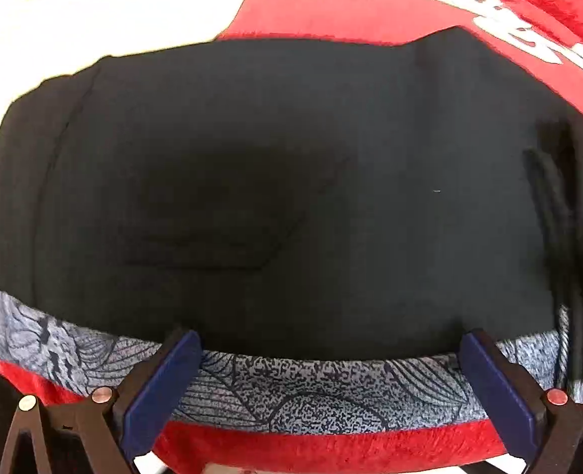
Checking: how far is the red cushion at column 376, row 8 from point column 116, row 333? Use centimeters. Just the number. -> 31.6
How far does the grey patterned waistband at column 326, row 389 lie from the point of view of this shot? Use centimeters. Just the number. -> 10.6
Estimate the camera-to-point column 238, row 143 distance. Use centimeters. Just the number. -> 13.7
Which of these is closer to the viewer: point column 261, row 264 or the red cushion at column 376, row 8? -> point column 261, row 264
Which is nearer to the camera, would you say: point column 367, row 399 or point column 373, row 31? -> point column 367, row 399
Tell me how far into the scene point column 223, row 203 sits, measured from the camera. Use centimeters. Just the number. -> 12.9
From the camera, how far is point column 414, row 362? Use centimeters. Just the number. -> 10.6
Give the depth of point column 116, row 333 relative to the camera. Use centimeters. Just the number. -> 11.7
